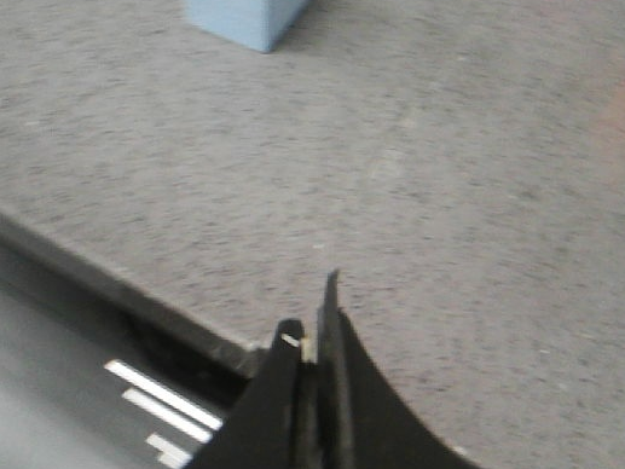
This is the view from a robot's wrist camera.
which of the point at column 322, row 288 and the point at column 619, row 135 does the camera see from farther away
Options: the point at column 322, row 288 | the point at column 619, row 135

the point at column 619, row 135

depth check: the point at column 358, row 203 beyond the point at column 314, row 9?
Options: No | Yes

No

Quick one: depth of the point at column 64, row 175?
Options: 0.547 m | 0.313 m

0.313 m

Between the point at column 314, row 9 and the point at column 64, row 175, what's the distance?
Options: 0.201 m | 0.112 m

0.201 m

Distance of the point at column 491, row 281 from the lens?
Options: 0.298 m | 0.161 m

0.298 m

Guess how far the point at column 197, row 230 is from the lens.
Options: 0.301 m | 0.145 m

0.301 m

